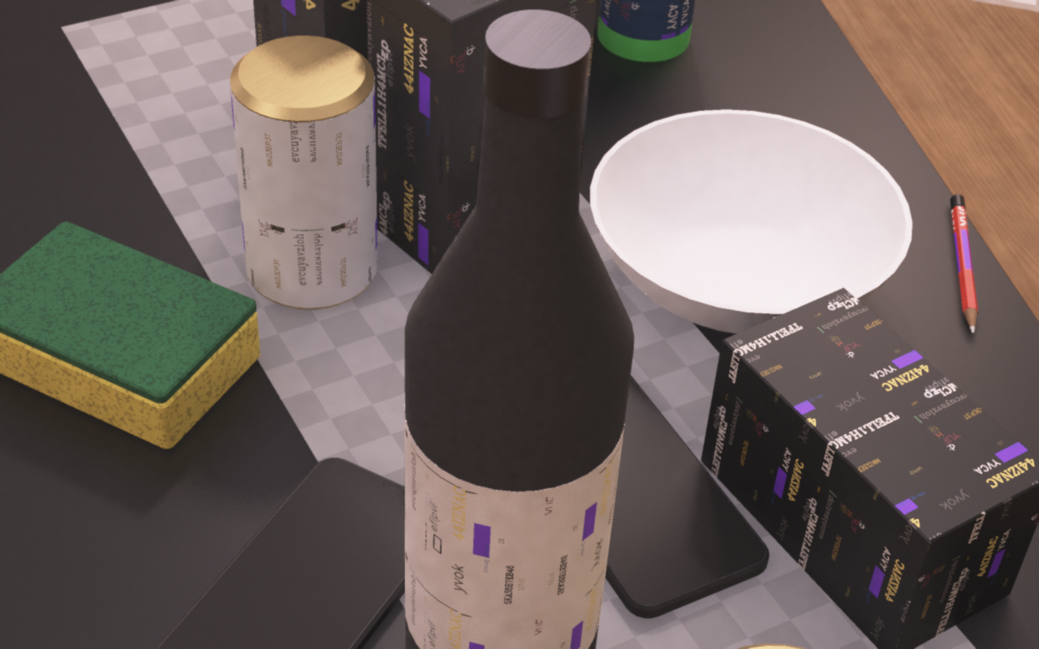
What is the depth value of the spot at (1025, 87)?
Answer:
218.4 cm
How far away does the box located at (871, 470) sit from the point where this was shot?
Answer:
66.6 cm
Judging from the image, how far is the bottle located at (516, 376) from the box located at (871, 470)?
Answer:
20.3 cm
